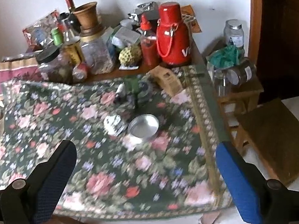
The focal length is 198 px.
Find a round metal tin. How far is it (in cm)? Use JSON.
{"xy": [144, 126], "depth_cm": 47.4}
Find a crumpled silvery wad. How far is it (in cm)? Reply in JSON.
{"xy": [114, 123], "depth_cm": 46.1}
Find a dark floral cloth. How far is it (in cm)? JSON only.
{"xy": [86, 162], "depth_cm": 43.3}
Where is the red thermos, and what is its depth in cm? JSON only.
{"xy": [171, 39], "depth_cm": 54.3}
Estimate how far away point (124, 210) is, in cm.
33.8
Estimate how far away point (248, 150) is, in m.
1.071
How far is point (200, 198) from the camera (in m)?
0.317
